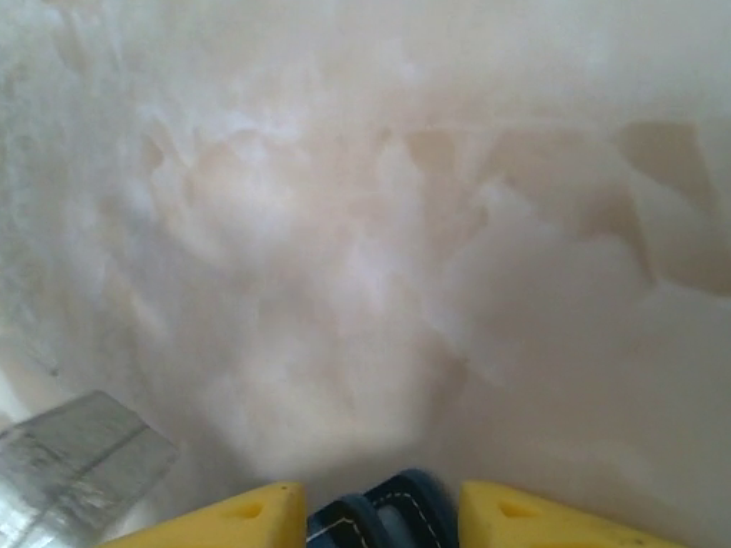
- What move in the plane at right angles to the fingers makes the tool tip face the silvery card at (x=43, y=478) head-on?
- Left by 57 millimeters, up by 4 millimeters
